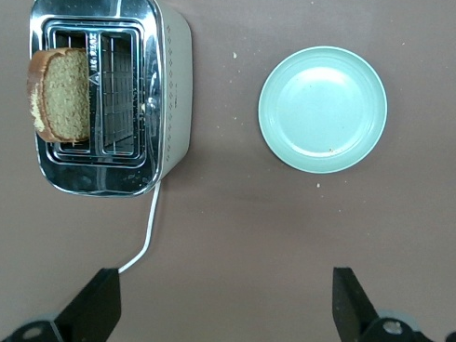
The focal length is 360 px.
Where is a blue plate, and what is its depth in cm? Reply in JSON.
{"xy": [323, 107], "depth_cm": 57.4}
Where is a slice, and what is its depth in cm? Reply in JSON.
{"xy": [58, 72], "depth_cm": 37.9}
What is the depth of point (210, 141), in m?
0.598
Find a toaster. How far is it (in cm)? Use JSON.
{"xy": [134, 39], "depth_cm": 39.4}
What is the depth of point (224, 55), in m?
0.572
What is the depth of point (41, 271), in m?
0.652
